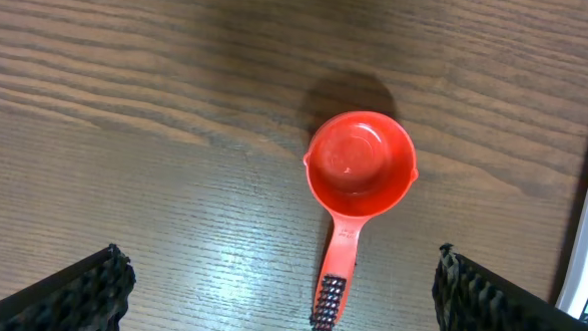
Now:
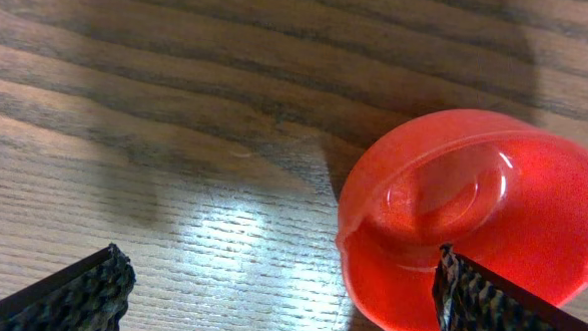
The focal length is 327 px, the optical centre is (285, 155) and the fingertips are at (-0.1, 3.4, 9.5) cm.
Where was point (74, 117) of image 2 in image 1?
[187, 122]
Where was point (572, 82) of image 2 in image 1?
[410, 106]
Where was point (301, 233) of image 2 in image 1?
[291, 181]
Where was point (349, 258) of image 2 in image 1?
[308, 169]
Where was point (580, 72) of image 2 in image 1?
[413, 102]
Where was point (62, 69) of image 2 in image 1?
[186, 101]
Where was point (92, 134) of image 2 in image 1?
[194, 131]
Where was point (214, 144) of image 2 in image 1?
[251, 135]
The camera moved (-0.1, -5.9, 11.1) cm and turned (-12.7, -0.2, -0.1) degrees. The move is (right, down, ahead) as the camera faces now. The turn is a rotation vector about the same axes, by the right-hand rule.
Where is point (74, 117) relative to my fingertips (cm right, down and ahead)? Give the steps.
In image 1: (187, 122)
Lens distortion: small
With the camera's turn undone = (187, 122) rotated by (12.7, 0.2, 0.1) degrees = (184, 46)
Disparity in x = 184 − 74 = 110 px
Pixels from centre = 184 − 285 = -101 px
Depth = (focal length × move right − pixels from centre × move ahead) ÷ disparity = (327 × (-0.1) − (-101) × 11.1) ÷ 110 = (-32.7 − (-1121.1)) ÷ 110 = 1088.4 ÷ 110 = 9.9 cm
Right of the camera = (x − centre x) × depth ÷ focal length = (74 − 285) × 9.9 ÷ 327 = -6.4 cm
Down from the camera = (y − centre y) × depth ÷ focal length = (117 − 155) × 9.9 ÷ 327 = -1.2 cm
Offset = (right, down, depth) − fingertips = (-6.4, -1.2, 9.9) − (-0.1, 3.4, 9.5) = (-6.3, -4.6, 0.4) cm
Between the fingers? no
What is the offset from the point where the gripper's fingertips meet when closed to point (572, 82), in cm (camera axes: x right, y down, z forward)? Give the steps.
In image 1: (410, 106)
Lens distortion: small
With the camera's turn undone = (410, 106) rotated by (12.7, 0.2, 0.1) degrees = (419, 28)
Disparity in x = 419 − 572 = -153 px
Pixels from centre = 419 − 285 = 134 px
Depth = (focal length × move right − pixels from centre × move ahead) ÷ disparity = (327 × (-0.1) − 134 × 11.1) ÷ (-153) = (-32.7 − 1487.4) ÷ (-153) = -1520.1 ÷ (-153) = 9.9 cm
Right of the camera = (x − centre x) × depth ÷ focal length = (572 − 285) × 9.9 ÷ 327 = 8.7 cm
Down from the camera = (y − centre y) × depth ÷ focal length = (82 − 155) × 9.9 ÷ 327 = -2.2 cm
Offset = (right, down, depth) − fingertips = (8.7, -2.2, 9.9) − (-0.1, 3.4, 9.5) = (8.8, -5.6, 0.4) cm
Between the fingers? no
